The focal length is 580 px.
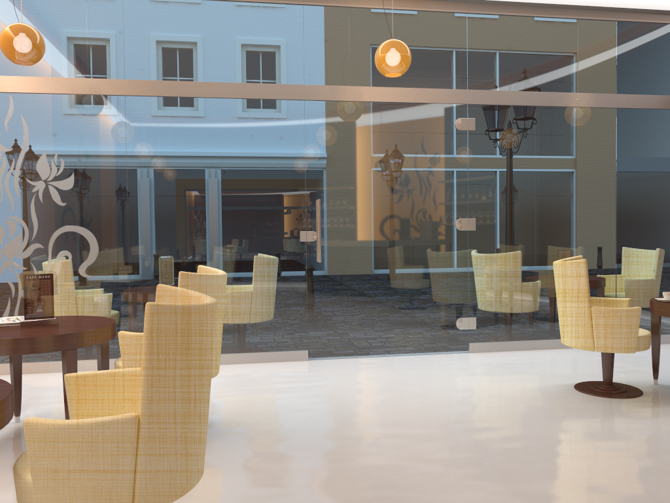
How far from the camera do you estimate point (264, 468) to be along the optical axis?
119 inches

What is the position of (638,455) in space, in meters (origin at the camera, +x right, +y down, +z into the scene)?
(1.64, 1.10, 3.14)

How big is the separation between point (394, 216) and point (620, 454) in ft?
10.2

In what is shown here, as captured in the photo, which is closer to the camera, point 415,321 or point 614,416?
point 614,416

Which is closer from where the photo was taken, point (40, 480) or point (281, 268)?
point (40, 480)

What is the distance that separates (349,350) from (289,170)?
6.03 ft

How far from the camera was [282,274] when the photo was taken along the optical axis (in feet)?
18.2

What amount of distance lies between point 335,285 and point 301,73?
6.76 feet

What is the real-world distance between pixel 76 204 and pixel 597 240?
5154mm

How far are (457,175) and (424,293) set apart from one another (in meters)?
1.22

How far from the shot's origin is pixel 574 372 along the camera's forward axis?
5.02 meters

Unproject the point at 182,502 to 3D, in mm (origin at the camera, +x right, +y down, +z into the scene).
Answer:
(-700, 1146, 2657)

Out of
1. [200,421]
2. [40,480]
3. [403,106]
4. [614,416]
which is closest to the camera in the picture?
[40,480]

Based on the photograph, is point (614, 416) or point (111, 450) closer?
point (111, 450)

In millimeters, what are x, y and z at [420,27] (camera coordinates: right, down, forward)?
(839, -2202, 5700)

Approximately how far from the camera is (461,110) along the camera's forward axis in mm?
5793

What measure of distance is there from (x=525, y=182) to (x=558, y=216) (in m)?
0.51

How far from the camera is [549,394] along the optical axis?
4.34 metres

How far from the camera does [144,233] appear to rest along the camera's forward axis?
5334mm

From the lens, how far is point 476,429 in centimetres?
358

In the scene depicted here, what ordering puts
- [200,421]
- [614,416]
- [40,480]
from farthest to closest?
[614,416], [200,421], [40,480]

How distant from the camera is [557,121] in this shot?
5.96 metres

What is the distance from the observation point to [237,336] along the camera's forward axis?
216 inches
